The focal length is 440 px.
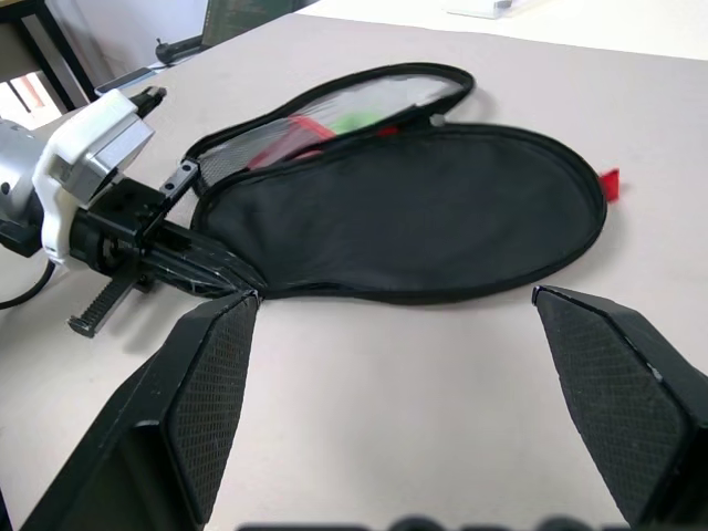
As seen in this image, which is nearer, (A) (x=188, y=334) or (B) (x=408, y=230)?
(A) (x=188, y=334)

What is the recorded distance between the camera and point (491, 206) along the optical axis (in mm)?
293

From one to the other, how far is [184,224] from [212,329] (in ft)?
0.96

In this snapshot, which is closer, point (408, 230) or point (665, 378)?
point (665, 378)

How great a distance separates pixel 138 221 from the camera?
258 millimetres

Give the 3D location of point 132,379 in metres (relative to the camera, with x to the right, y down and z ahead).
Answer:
(-0.033, 0.018, 0.066)

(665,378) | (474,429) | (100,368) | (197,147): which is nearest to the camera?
(665,378)

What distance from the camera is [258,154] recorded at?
40.4cm

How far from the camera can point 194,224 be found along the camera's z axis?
32.4 cm

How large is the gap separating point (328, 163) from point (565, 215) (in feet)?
0.59

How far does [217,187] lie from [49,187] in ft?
0.45

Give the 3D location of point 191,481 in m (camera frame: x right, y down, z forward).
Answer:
(-0.024, 0.033, 0.066)

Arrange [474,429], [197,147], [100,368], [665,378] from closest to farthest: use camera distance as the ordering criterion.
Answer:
1. [665,378]
2. [474,429]
3. [100,368]
4. [197,147]

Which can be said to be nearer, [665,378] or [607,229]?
[665,378]

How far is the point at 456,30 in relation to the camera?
0.56m

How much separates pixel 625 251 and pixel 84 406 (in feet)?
1.06

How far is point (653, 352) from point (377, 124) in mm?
329

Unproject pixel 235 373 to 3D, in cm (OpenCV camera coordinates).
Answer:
(-2.3, 2.1, 8.7)

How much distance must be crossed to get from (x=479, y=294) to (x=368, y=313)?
2.49 inches

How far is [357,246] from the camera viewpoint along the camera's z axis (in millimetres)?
285

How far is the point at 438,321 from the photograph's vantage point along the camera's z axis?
0.788 feet

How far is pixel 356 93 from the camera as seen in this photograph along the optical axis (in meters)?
0.46

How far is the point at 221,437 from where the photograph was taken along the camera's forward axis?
0.255ft
